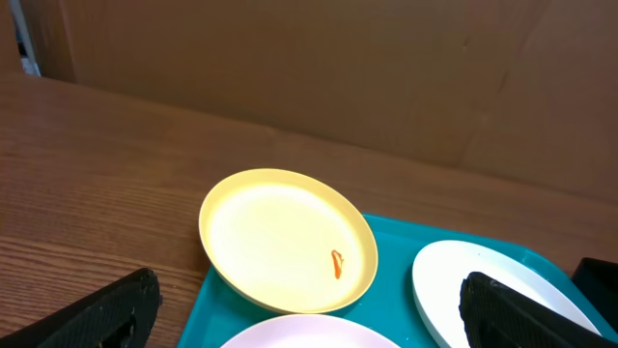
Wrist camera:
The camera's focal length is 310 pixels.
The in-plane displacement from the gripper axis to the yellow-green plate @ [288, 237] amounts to 0.02m to the left and 0.14m down.
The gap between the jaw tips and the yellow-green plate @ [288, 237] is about 0.25m.
